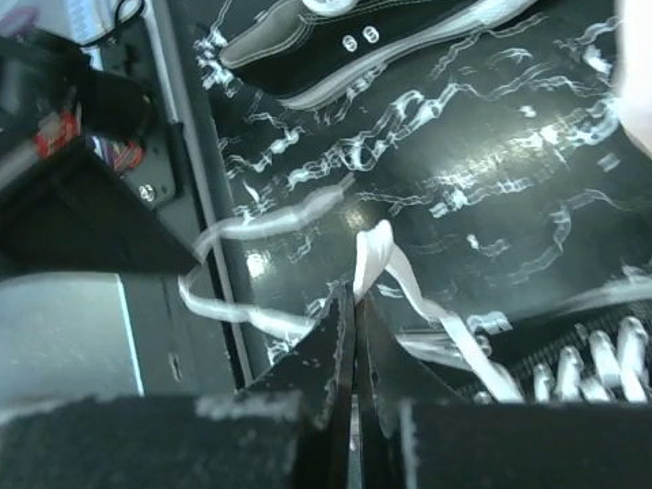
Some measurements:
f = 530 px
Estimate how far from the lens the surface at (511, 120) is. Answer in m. Around 0.335 m
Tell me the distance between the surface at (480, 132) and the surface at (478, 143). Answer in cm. Around 0.7 cm
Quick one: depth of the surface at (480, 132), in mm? Around 347 mm
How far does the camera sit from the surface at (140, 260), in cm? Around 26.9 cm
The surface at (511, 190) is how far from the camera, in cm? Around 33.4 cm
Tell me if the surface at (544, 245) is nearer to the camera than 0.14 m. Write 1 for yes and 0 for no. 0
